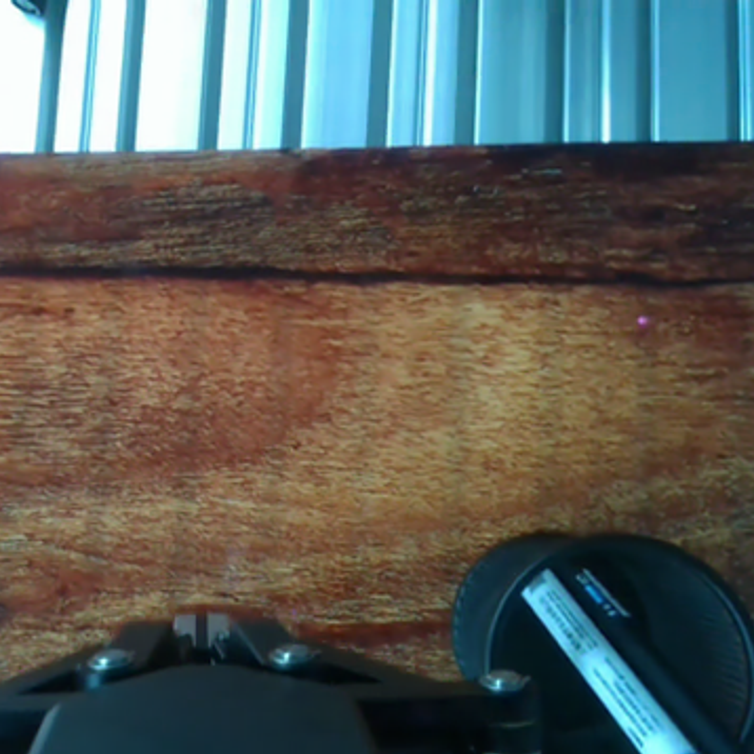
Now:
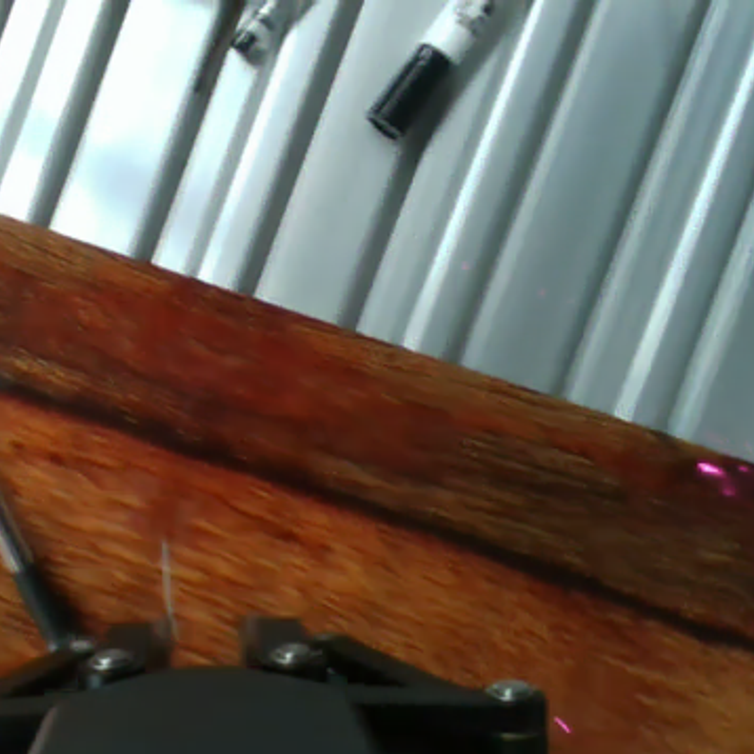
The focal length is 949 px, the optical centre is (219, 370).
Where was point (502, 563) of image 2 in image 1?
[199, 278]
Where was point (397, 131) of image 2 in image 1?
[35, 7]
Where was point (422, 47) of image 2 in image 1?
out of view
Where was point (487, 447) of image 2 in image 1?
[163, 200]
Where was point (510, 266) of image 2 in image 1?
[144, 74]
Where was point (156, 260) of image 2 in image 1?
out of view
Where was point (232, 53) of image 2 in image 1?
out of view
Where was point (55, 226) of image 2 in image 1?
out of view
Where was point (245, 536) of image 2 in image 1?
[7, 320]
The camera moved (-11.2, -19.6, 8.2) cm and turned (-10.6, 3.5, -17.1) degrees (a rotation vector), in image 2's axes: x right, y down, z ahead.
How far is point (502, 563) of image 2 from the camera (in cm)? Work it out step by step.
Match in image 1: (199, 278)
Lens distortion: small
Corrected for the turn = (199, 278) rotated by (10.6, -3.5, 17.1) degrees = (196, 87)
Disparity in y = 87 - 563 = -476 px
Pixels from centre = 87 - 370 = -283 px
Depth = (focal length * move down - pixels from centre * move ahead) / disparity = (949 * (-19.6) - (-283) * 8.2) / (-476) = (-18600.4 - (-2320.6)) / (-476) = -16279.8 / (-476) = 34.2 cm
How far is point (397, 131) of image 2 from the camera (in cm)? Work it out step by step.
Match in image 1: (35, 7)
Lens distortion: small
Corrected for the turn = (35, 7) rotated by (10.6, -3.5, 17.1) degrees = (110, -269)
Disparity in y = -269 - 131 = -400 px
Pixels from centre = -269 - 370 = -639 px
Depth = (focal length * move down - pixels from centre * move ahead) / disparity = (949 * (-19.6) - (-639) * 8.2) / (-400) = (-18600.4 - (-5239.8)) / (-400) = -13360.6 / (-400) = 33.4 cm
